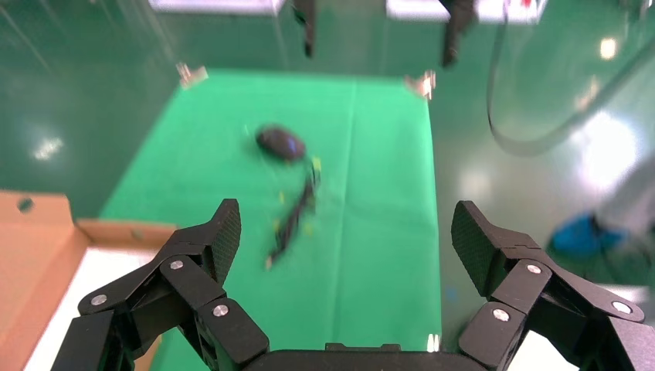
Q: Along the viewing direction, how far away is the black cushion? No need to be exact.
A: can't see any black cushion
